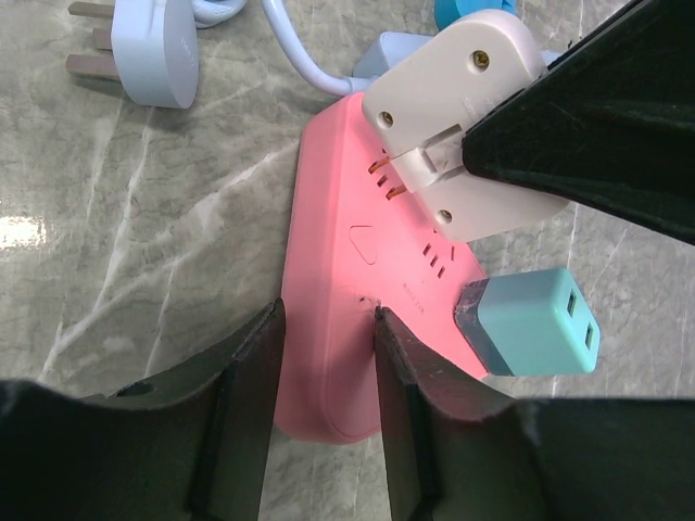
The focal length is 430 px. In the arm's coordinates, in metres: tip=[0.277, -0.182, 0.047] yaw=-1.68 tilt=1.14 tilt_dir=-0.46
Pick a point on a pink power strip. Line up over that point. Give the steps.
Pink power strip: at (326, 261)
Going straight down, the gripper lands at: (329, 313)
Offset right in the picture ≈ -0.004 m
Offset up in the picture ≈ 0.018 m
Picture right, in the arm's axes = (cos(yaw), sin(yaw)) = (cos(-1.68), sin(-1.68)) = (-0.109, -0.994)
Picture up, in the arm's axes = (-sin(yaw), cos(yaw)) = (0.994, -0.109)
Move = offset right × picture right + offset up × picture up = -0.004 × (-0.109, -0.994) + 0.018 × (0.994, -0.109) = (0.018, 0.002) m
Target = tip + move = (0.277, -0.182) + (0.018, 0.002) = (0.295, -0.180) m
Distance to move = √(0.018² + 0.002²) = 0.018 m
Lined up before the move (within 0.02 m)? 0.018 < 0.02, so yes
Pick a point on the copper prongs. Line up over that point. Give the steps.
Copper prongs: at (379, 165)
Going straight down, the gripper lands at: (329, 313)
Offset right in the picture ≈ 0.021 m
Offset up in the picture ≈ 0.058 m
Picture right, in the arm's axes = (cos(yaw), sin(yaw)) = (cos(-1.68), sin(-1.68)) = (-0.109, -0.994)
Picture up, in the arm's axes = (-sin(yaw), cos(yaw)) = (0.994, -0.109)
Move = offset right × picture right + offset up × picture up = 0.021 × (-0.109, -0.994) + 0.058 × (0.994, -0.109) = (0.055, -0.027) m
Target = tip + move = (0.277, -0.182) + (0.055, -0.027) = (0.332, -0.209) m
Distance to move = √(0.055² + (-0.027)²) = 0.061 m
Lined up before the move (within 0.02 m)? 0.061 ≥ 0.02, so no
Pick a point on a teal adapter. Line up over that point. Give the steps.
Teal adapter: at (532, 320)
Going straight down, the gripper lands at: (329, 313)
Offset right in the picture ≈ 0.070 m
Offset up in the picture ≈ -0.001 m
Picture right, in the arm's axes = (cos(yaw), sin(yaw)) = (cos(-1.68), sin(-1.68)) = (-0.109, -0.994)
Picture up, in the arm's axes = (-sin(yaw), cos(yaw)) = (0.994, -0.109)
Move = offset right × picture right + offset up × picture up = 0.070 × (-0.109, -0.994) + (-0.001) × (0.994, -0.109) = (-0.009, -0.069) m
Target = tip + move = (0.277, -0.182) + (-0.009, -0.069) = (0.268, -0.251) m
Distance to move = √((-0.009)² + (-0.069)²) = 0.070 m
Lined up before the move (within 0.02 m)? 0.070 ≥ 0.02, so no
